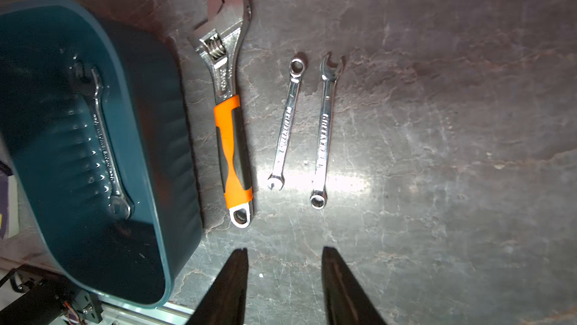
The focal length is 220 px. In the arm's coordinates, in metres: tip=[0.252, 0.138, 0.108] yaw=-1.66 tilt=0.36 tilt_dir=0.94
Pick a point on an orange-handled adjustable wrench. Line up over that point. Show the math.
Orange-handled adjustable wrench: pixel (230, 110)
Going straight down, the gripper lands at: (319, 170)
Offset right in the image ≈ -0.073 m
Offset up in the image ≈ 0.047 m
Image right, in the arm's axes = (cos(yaw), sin(yaw)) = (cos(-1.66), sin(-1.66)) = (-0.089, -0.996)
Image up, in the arm's axes = (-sin(yaw), cos(yaw)) = (0.996, -0.089)
Move = offset right × image right + offset up × image up = -0.073 × (-0.089, -0.996) + 0.047 × (0.996, -0.089) = (0.053, 0.069) m
New position = tip + move = (0.252, 0.138) + (0.053, 0.069) = (0.305, 0.207) m
Length of the move = √(0.053² + 0.069²) = 0.087 m
Already lined up (within 0.02 m)? 0.087 ≥ 0.02, so no
